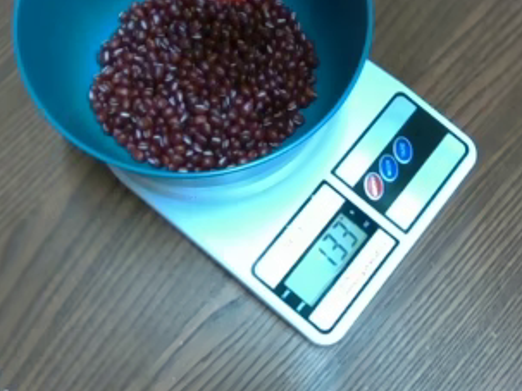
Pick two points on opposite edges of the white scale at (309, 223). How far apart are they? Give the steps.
Real size: about 14.9 cm
Opposite edges: (219, 262), (381, 71)
Size in the image = sqrt((381 - 219)^2 + (262 - 71)^2) = 250 px
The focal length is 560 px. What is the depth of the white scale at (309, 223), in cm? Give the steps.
Distance = focal length * real size / size in the image = 560 * 14.9 / 250 = 33.4 cm
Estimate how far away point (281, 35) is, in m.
0.31
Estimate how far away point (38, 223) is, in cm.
33.5
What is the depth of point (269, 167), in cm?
26.9
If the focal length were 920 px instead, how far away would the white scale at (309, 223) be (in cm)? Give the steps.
Distance = focal length * real size / size in the image = 920 * 14.9 / 250 = 54.8 cm
